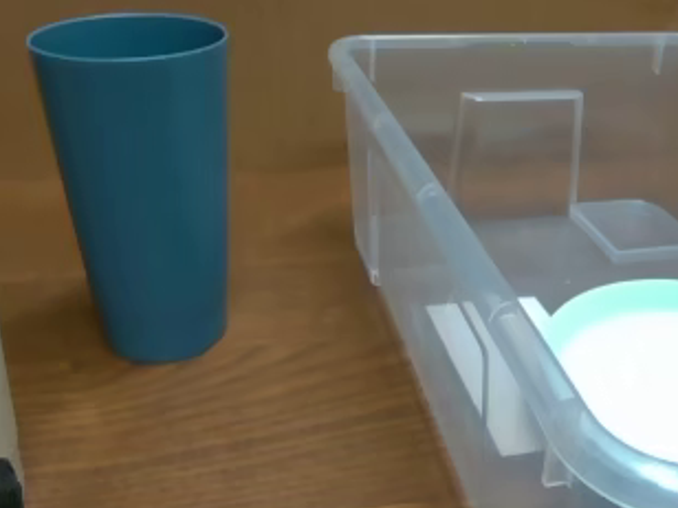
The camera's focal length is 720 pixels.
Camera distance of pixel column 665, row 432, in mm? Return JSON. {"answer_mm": 318}
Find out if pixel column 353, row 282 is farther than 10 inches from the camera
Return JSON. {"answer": true}
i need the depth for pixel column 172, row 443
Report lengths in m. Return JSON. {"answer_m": 0.336}
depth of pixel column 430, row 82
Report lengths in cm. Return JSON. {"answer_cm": 47.3}
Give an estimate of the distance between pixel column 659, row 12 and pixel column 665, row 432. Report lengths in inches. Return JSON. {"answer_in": 16.2}
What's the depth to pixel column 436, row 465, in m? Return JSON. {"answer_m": 0.323}
